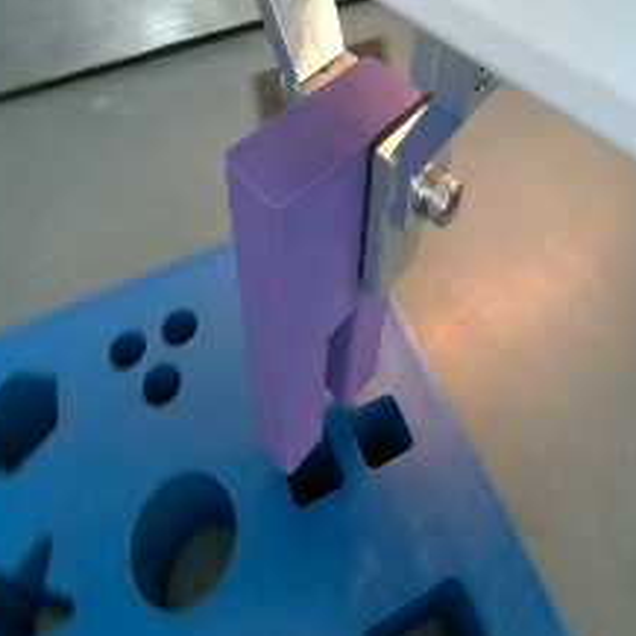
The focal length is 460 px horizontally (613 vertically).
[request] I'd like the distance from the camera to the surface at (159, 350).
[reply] approximately 23.0 cm
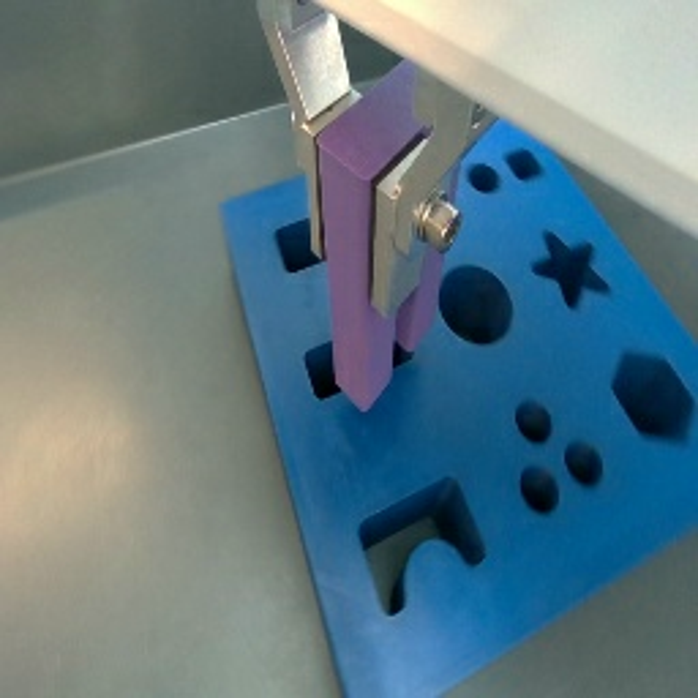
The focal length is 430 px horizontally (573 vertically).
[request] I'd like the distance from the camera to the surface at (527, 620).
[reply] approximately 17.6 cm
